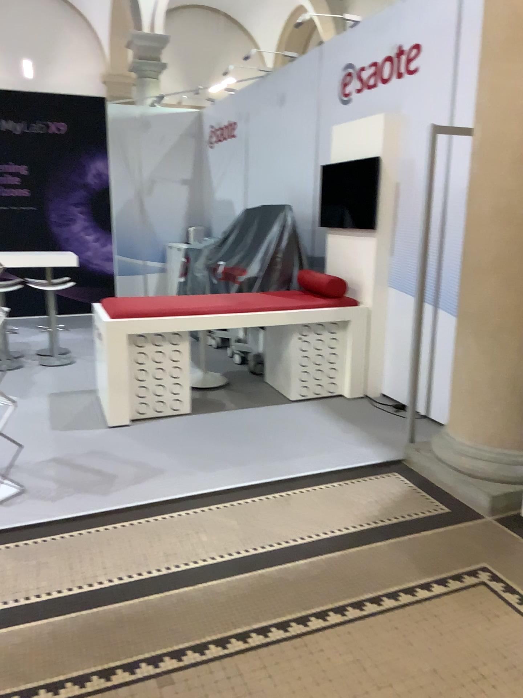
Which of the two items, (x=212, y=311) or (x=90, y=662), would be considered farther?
(x=212, y=311)

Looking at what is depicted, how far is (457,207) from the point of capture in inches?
146

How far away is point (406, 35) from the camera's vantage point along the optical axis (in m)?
4.16

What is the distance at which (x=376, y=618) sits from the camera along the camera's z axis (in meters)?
2.15

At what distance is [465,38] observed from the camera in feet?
11.7

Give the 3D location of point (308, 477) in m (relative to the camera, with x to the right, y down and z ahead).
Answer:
(0.27, 0.77, 3.30)

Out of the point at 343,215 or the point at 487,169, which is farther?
the point at 343,215

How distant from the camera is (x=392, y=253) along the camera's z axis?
14.5 ft

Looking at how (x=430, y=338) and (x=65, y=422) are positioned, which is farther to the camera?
(x=65, y=422)

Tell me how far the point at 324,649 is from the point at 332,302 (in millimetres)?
2888

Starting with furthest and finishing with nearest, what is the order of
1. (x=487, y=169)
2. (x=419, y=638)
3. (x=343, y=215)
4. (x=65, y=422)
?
(x=343, y=215) → (x=65, y=422) → (x=487, y=169) → (x=419, y=638)

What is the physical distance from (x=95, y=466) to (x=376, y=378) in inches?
93.1

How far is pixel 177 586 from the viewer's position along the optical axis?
232 centimetres

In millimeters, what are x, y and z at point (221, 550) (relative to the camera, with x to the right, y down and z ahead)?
(-176, 924, 2555)

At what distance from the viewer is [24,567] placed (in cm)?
243

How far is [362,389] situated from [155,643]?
3.10 metres

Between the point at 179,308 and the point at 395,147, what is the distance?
198 centimetres

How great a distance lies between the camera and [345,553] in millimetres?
2578

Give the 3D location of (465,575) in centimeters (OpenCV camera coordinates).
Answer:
(85, 97, 240)

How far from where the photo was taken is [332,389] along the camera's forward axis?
473 centimetres

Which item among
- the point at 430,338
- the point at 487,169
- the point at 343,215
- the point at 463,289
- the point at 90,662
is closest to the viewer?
the point at 90,662

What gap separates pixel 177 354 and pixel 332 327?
1.25 meters

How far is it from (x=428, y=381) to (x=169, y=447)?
166cm
